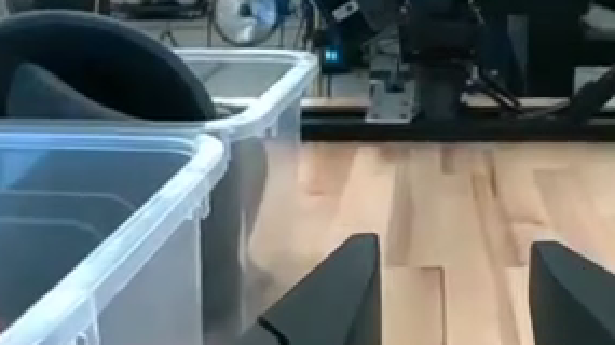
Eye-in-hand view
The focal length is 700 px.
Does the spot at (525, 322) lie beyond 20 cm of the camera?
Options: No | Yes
Yes
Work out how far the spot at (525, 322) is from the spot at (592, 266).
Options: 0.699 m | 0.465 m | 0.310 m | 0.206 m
0.310 m
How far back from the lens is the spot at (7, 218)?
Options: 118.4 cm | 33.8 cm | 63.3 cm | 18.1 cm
33.8 cm
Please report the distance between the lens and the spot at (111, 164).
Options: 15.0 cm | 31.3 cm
31.3 cm
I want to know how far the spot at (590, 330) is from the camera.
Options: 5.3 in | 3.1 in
3.1 in
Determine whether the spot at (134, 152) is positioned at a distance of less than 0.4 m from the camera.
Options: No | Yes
Yes
